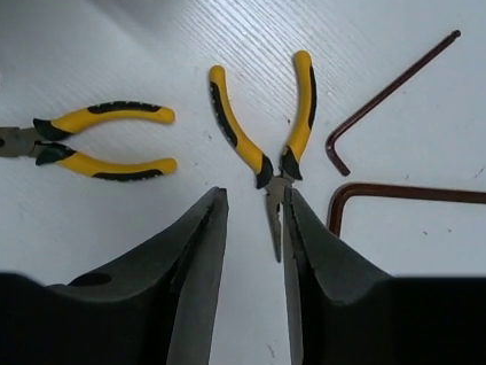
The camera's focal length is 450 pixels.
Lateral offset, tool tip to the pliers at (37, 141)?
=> Left: 16.1 cm.
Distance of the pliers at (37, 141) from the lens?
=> 31.4 cm.
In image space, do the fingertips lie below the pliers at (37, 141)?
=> Yes.
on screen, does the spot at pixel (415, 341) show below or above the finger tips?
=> Below.
